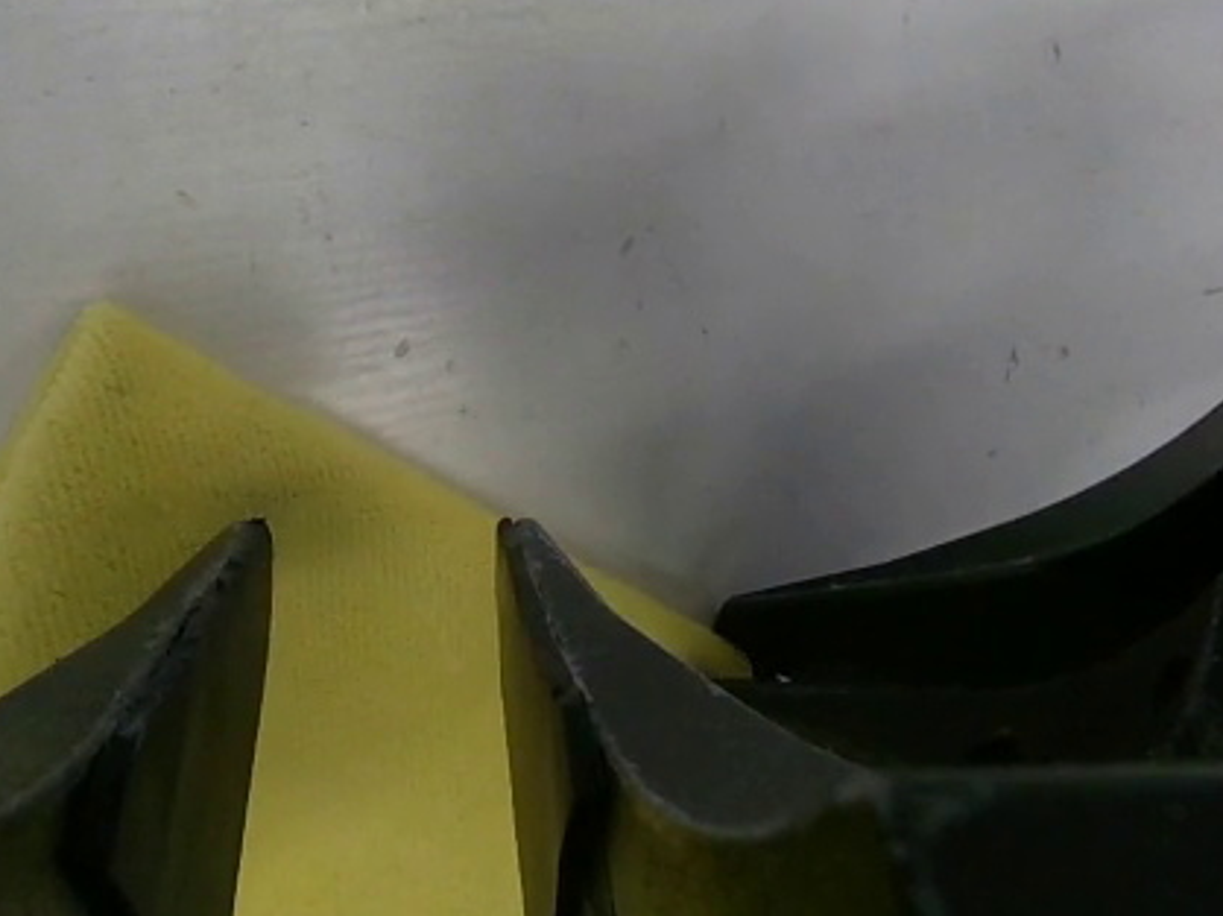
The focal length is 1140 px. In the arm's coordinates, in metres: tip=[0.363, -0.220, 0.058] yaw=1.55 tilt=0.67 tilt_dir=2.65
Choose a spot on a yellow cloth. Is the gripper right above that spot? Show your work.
Yellow cloth: at (381, 876)
Going straight down, the gripper lands at: (307, 428)
Gap right in the picture ≈ 0.011 m
Gap up in the picture ≈ -0.089 m
Picture right, in the arm's axes = (cos(yaw), sin(yaw)) = (cos(1.55), sin(1.55)) = (0.021, 1.000)
Picture up, in the arm's axes = (-sin(yaw), cos(yaw)) = (-1.000, 0.021)
Move = gap right × picture right + gap up × picture up = 0.011 × (0.021, 1.000) + (-0.089) × (-1.000, 0.021) = (0.089, 0.009) m
Goal = tip + move = (0.363, -0.220) + (0.089, 0.009) = (0.452, -0.211) m
Distance to move = √(0.089² + 0.009²) = 0.089 m
Lined up (within 0.02 m)? 0.089 ≥ 0.02, so no
